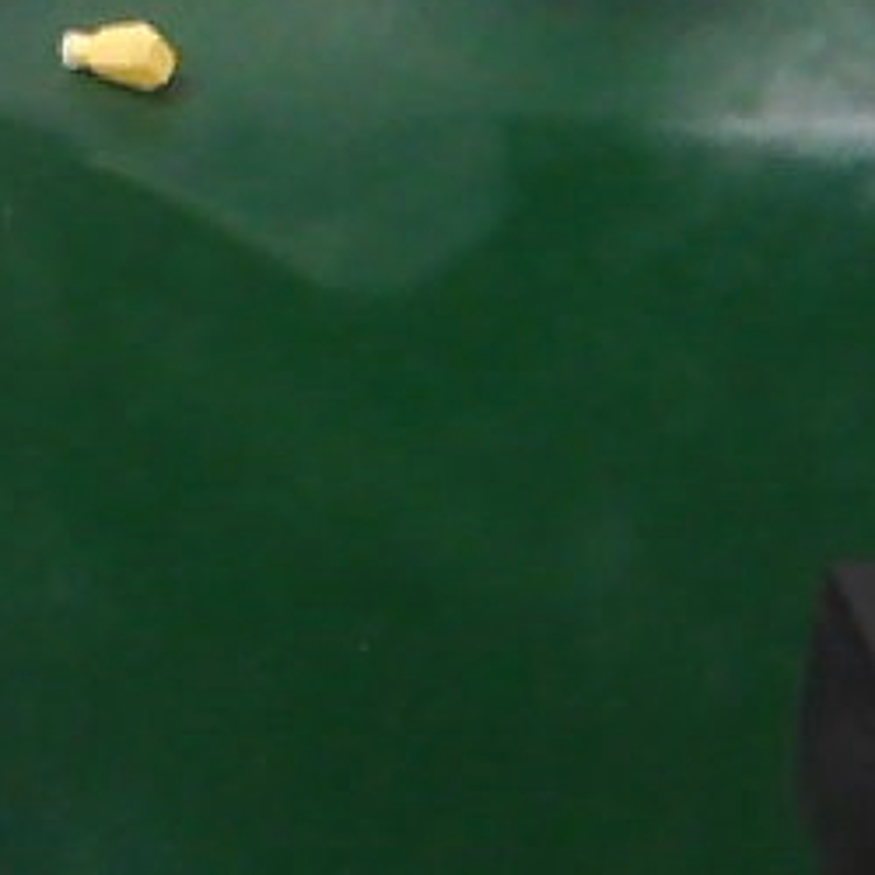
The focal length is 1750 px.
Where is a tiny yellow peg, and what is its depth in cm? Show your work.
Position in the image: (127, 57)
Endpoints: (61, 56), (176, 56)
Span in the image = 176 − 61 = 115 px
Physical span ≈ 4.7 cm
Distance from the camera = focal length × physical span / span in the image = 1750 × 4.7 / 115 = 71.5 cm
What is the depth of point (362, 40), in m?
0.70
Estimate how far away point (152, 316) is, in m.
0.58
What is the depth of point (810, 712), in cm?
12.7
